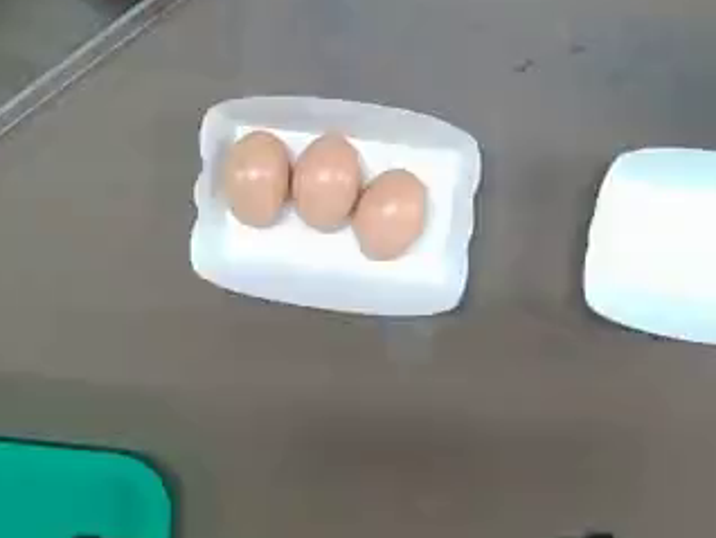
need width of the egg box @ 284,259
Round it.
About 18 cm.
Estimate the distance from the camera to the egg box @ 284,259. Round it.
About 55 cm.
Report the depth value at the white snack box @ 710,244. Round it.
About 55 cm.
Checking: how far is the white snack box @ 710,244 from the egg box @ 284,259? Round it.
About 27 cm.
